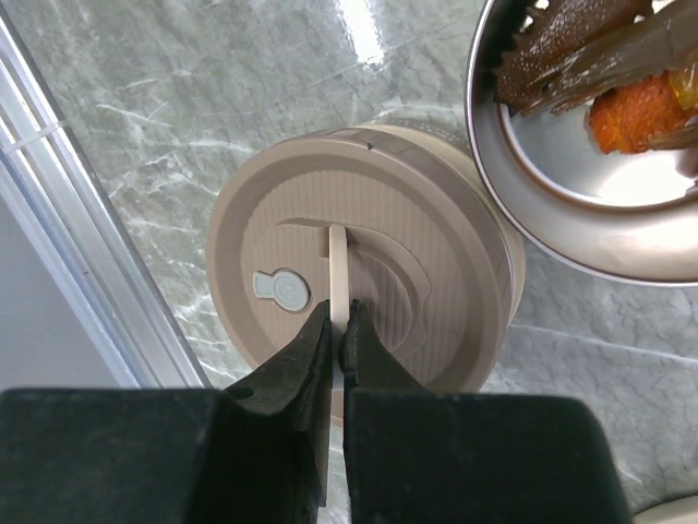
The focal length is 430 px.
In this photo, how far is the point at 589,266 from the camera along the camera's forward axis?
0.443 feet

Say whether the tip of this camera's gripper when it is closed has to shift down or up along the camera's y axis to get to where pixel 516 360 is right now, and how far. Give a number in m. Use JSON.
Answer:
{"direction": "down", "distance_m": 0.035}

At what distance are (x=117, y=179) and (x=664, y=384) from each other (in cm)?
32.8

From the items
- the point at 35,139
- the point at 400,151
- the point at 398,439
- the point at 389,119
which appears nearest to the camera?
the point at 398,439

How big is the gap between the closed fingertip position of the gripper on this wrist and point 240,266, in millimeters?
47

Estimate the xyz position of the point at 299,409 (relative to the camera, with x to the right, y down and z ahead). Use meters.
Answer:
(-0.008, 0.021, 0.061)

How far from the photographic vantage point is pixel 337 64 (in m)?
0.196

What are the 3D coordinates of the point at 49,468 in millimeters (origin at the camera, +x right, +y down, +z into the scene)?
(-22, 15, 30)

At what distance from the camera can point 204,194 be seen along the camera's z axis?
0.251m

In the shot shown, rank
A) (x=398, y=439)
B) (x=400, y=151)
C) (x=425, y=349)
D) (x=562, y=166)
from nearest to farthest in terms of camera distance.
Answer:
1. (x=398, y=439)
2. (x=400, y=151)
3. (x=425, y=349)
4. (x=562, y=166)

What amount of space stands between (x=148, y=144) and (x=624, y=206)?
0.812 ft

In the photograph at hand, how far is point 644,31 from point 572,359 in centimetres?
15.0

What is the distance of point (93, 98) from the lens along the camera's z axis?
250 mm

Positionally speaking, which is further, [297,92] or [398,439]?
[297,92]

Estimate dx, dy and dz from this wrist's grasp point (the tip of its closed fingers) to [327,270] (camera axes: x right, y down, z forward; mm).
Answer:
(-5, -15, 1)

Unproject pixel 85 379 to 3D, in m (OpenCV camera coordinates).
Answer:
(-0.238, 0.105, 0.372)

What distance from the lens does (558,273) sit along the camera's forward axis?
20.1 cm

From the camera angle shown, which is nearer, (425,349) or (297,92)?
(425,349)

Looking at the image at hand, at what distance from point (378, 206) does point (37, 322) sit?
0.367 meters

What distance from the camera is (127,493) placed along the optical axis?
1.15 inches

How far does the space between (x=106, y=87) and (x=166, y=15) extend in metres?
0.062

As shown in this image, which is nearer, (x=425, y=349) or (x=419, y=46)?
(x=425, y=349)

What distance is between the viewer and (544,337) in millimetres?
217

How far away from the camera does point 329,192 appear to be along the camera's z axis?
14.2cm

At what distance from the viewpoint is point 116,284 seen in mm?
310

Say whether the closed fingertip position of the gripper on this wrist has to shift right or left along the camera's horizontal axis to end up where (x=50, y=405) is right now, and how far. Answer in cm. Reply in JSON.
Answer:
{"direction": "left", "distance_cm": 1.9}

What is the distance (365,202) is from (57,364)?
377 mm
